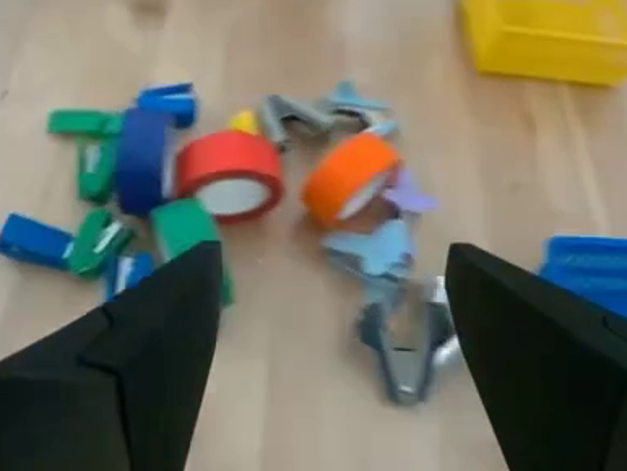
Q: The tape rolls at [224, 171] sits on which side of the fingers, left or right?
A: The answer is left.
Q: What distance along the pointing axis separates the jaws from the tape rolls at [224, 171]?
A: Roughly 162 mm.
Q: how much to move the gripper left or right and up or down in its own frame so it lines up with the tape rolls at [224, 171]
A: It's 46 mm left and 38 mm down.
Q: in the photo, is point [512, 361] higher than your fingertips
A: No.
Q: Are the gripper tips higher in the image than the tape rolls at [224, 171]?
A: No.
